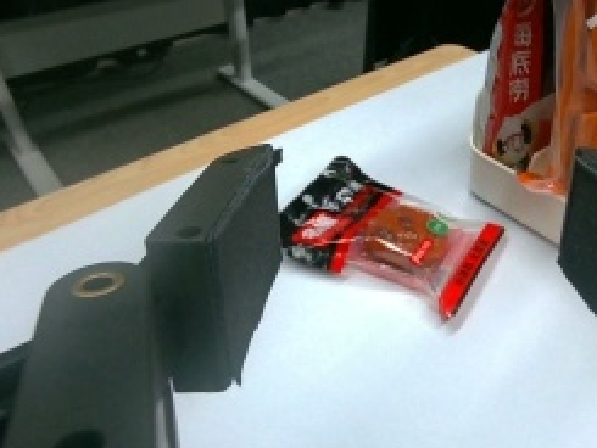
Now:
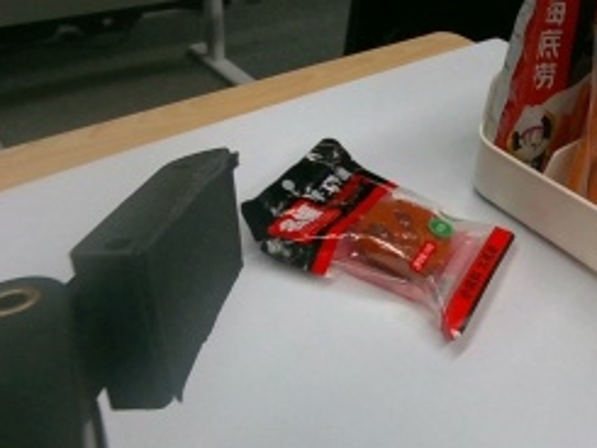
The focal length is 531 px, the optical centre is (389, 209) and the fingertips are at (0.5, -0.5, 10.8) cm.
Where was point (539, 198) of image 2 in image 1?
[524, 197]
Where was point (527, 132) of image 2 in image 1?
[509, 139]
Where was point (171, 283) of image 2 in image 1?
[233, 271]
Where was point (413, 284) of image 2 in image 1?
[414, 276]
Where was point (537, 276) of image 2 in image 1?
[525, 262]
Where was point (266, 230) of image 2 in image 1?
[291, 238]
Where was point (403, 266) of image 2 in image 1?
[405, 261]
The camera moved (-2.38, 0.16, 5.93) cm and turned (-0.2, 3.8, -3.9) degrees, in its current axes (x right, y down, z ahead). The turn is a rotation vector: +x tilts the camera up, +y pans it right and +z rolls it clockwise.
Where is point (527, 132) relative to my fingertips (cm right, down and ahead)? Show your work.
In image 1: (509, 139)
Lens distortion: small
Without the rotation = (509, 139) rotated by (0.2, -3.8, 3.9) degrees = (477, 145)
Shift in x = 477 - 527 = -50 px
Pixels from centre = 477 - 389 = 88 px
Depth = (focal length × move right - pixels from centre × move ahead) / shift = (531 × (-2.38) - 88 × 5.93) / (-50) = (-1263.78 - 521.84) / (-50) = -1785.62 / (-50) = 35.7 cm
Right of the camera = (x - centre x) × depth / focal length = (527 - 389) × 35.7 / 531 = 9.3 cm
Down from the camera = (y - centre y) × depth / focal length = (132 - 209) × 35.7 / 531 = -5.2 cm
Offset = (right, down, depth) - fingertips = (9.3, -5.2, 35.7) - (0.5, -0.5, 10.8) = (8.8, -4.7, 24.9) cm
Between the fingers? no
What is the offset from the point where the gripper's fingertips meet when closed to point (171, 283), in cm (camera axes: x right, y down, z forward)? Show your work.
In image 1: (233, 271)
Lens distortion: small
Without the rotation = (233, 271) rotated by (0.2, -3.8, 3.9) degrees = (190, 258)
Shift in y = 258 - 283 = -25 px
Pixels from centre = 258 - 209 = 49 px
Depth = (focal length × move down - pixels from centre × move ahead) / shift = (531 × 0.16 - 49 × 5.93) / (-25) = (84.96 - 290.57) / (-25) = -205.61 / (-25) = 8.2 cm
Right of the camera = (x - centre x) × depth / focal length = (171 - 389) × 8.2 / 531 = -3.4 cm
Down from the camera = (y - centre y) × depth / focal length = (283 - 209) × 8.2 / 531 = 1.1 cm
Offset = (right, down, depth) - fingertips = (-3.4, 1.1, 8.2) - (0.5, -0.5, 10.8) = (-3.9, 1.6, -2.6) cm
Between the fingers? maybe
